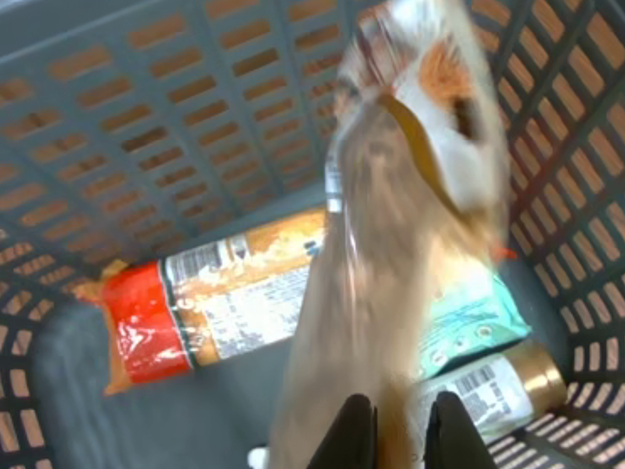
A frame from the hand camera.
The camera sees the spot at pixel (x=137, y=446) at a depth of 0.405 meters.
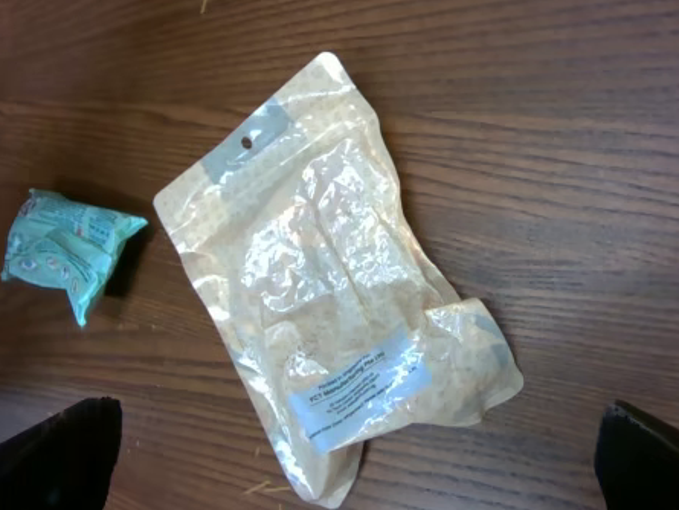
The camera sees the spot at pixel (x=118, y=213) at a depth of 0.355 meters.
